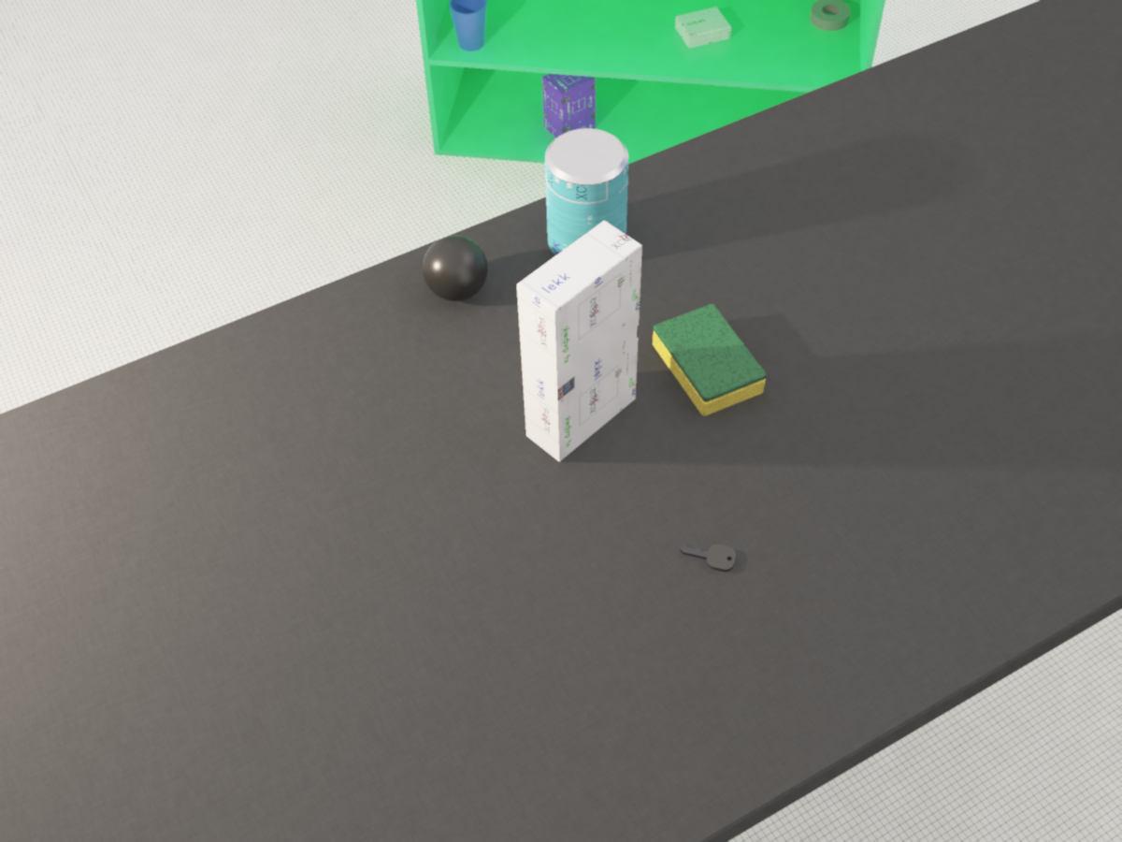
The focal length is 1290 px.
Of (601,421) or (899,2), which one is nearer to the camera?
(601,421)

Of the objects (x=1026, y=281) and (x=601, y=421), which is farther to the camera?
(x=1026, y=281)

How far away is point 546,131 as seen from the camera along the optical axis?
2439mm

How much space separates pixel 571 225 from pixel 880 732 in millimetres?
516

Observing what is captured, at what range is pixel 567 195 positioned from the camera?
3.749 feet

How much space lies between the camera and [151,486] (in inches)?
42.03

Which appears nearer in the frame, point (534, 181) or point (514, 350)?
point (514, 350)

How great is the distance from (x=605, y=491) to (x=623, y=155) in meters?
0.305

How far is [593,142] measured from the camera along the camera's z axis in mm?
1155

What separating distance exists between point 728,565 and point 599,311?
0.222 meters

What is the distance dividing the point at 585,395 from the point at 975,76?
2.102 ft

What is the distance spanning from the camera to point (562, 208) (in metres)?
1.159

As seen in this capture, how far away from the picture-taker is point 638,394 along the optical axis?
3.668 ft

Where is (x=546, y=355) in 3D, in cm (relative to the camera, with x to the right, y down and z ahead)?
(-1.1, -5.0, 97.9)

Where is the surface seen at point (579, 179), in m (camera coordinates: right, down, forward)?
(0.016, -0.211, 1.127)

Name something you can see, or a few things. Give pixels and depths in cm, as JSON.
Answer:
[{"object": "can", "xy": [584, 185], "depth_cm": 112.8}, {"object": "box", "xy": [580, 338], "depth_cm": 98.0}]

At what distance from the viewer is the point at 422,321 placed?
1175 mm

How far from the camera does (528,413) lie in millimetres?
1063
